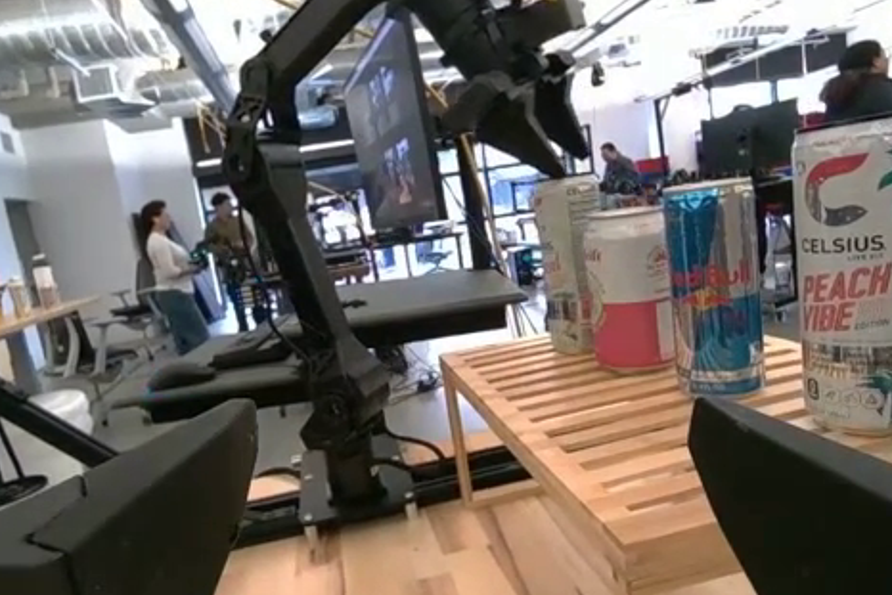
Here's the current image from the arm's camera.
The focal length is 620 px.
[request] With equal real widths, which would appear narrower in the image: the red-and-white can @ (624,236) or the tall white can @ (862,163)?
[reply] the red-and-white can
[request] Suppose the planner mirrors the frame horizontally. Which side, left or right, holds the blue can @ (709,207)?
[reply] left
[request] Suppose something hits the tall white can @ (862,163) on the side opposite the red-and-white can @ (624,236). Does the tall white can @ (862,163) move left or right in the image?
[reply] left
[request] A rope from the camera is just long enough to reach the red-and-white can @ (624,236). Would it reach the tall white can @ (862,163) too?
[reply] yes
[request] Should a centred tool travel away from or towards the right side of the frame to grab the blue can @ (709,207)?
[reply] towards
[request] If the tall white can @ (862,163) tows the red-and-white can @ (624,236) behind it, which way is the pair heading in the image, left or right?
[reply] right
